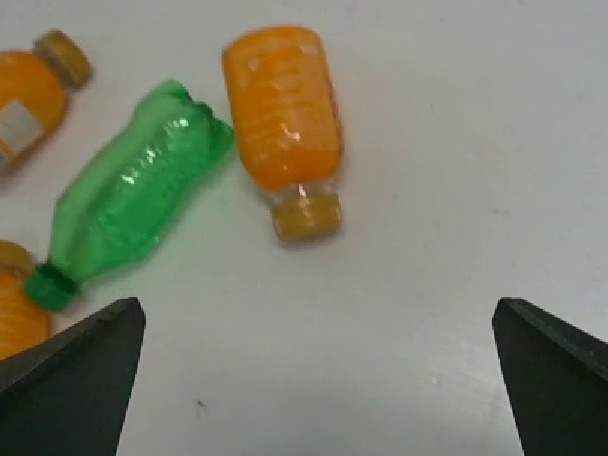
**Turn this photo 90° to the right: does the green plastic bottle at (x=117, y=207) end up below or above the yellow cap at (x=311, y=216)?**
Above

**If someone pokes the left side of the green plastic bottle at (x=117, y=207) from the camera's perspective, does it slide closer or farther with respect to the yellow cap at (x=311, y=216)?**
Closer

